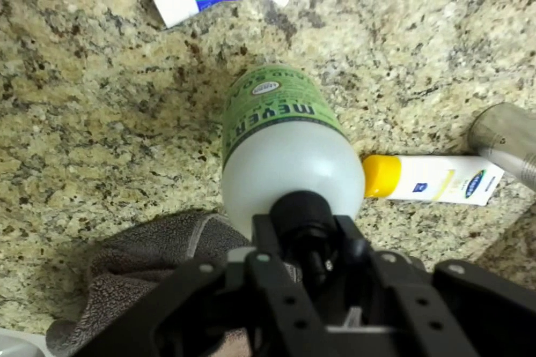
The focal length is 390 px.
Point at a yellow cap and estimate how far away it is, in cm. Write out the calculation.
Location: (380, 166)
Endpoints: (382, 155), (382, 197)
Apparent span = 197 - 155 = 42 px
Physical span ~ 3.9 cm
Depth = focal length * physical span / apparent span = 390 * 3.9 / 42 = 36.2 cm
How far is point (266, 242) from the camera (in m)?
0.14
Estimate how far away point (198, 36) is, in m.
0.30
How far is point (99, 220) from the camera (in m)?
0.38
